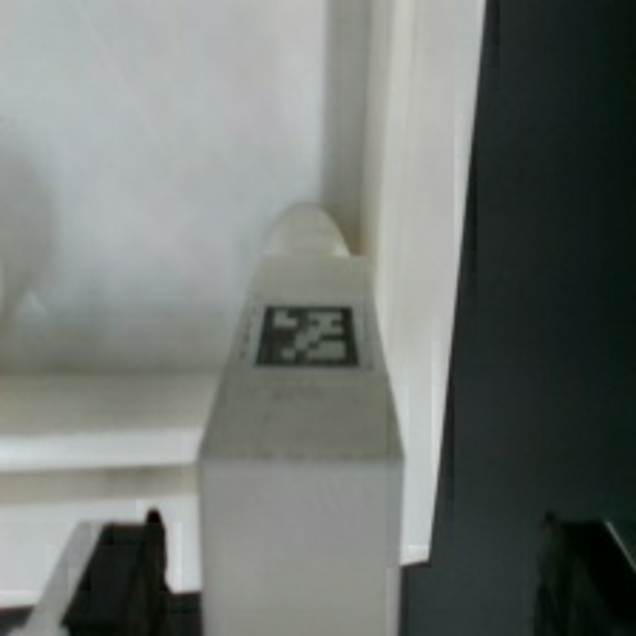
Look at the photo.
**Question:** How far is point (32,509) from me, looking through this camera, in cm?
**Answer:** 13.3

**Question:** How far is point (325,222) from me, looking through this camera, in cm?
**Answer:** 15.6

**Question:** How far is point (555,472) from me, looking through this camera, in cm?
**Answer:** 19.9

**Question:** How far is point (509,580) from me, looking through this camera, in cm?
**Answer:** 20.6

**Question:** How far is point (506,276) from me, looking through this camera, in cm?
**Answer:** 17.8

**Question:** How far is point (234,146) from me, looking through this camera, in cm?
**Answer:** 15.0

